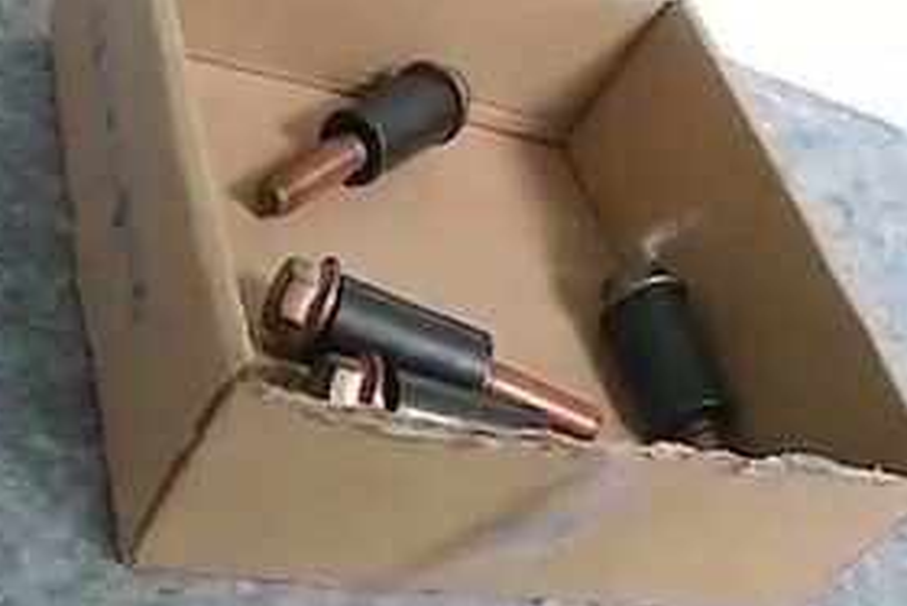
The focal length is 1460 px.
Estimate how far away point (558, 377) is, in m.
0.33
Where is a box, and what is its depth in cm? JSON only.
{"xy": [228, 497], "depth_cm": 23.1}
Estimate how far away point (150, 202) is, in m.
0.25
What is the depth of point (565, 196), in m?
0.37
